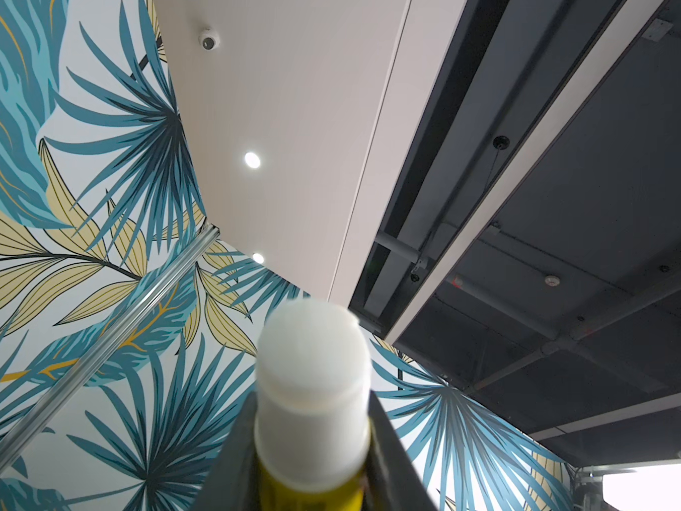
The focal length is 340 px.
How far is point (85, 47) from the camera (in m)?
0.49
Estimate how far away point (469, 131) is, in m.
2.24
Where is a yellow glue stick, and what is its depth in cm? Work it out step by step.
Position in the image: (328, 354)
Edges: (257, 406), (367, 406)
Size in the image = 367 - 257 = 110 px
True size ≈ 2.1 cm
Distance = focal length · true size / size in the image = 340 · 2.1 / 110 = 6.5 cm
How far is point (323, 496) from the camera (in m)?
0.07
